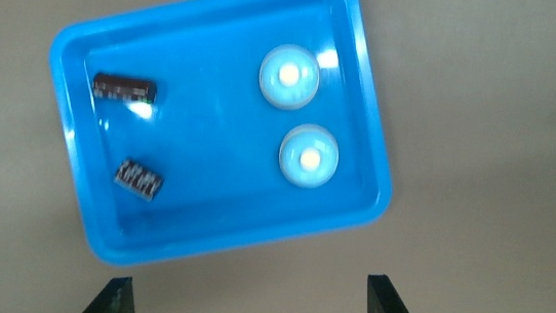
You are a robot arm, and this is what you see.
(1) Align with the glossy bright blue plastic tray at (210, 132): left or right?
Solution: Left, as far as I can tell.
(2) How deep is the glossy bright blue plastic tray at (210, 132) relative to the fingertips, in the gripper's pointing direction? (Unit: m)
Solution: Around 0.290 m to go.
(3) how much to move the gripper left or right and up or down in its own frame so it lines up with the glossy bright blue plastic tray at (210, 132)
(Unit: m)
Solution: Move 0.060 m to the left and 0.034 m up.
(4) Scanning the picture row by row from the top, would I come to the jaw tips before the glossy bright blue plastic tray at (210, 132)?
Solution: No.
